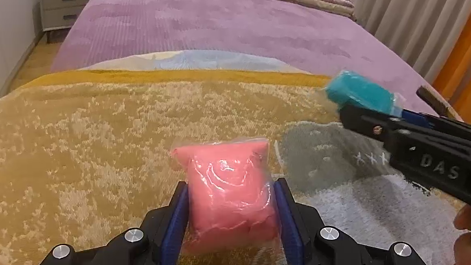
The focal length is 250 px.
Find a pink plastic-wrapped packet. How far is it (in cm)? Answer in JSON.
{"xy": [229, 179], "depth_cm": 11.6}
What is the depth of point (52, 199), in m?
0.12
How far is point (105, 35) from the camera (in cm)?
64.8
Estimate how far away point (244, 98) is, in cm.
21.8
